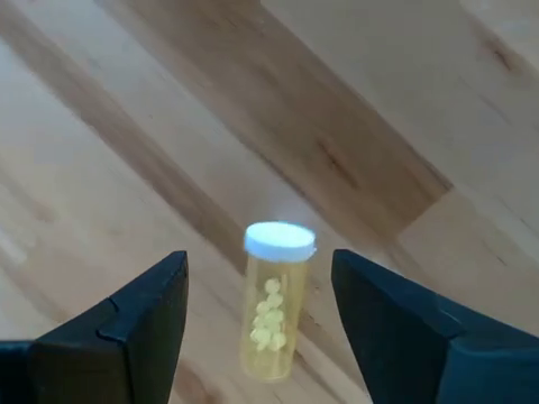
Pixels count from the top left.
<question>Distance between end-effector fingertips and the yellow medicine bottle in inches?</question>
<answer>2.4 inches</answer>
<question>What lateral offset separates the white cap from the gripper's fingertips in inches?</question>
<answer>right by 0.4 inches</answer>
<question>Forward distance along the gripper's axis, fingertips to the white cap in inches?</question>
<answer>1.5 inches</answer>
